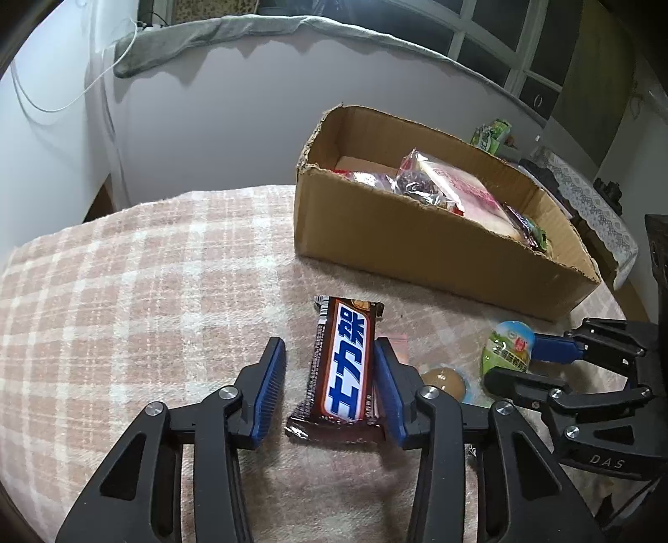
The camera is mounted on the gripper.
Question: Under 200mm from the camera, the plaid-covered tabletop @ (124, 292)? Answer yes or no.
Answer: Yes

Question: Tell me the distance from the viewpoint to the spot at pixel (284, 383). Reply in plain English.
Answer: Looks like 117mm.

Question: Let me know whether the spot at pixel (278, 195) is farther from the camera than 100mm. Answer yes or no.
Answer: Yes

Question: Tell me the distance from the viewpoint to the chocolate bar @ (345, 367). Reply in plain English.
Answer: Looks like 107mm.

Question: What's the depth to the spot at pixel (280, 168)? Reply in plain English.
Answer: That's 621mm.

Question: Pick the nearer of the spot at pixel (167, 355) and the spot at pixel (296, 470). Reply in plain English.
Answer: the spot at pixel (296, 470)

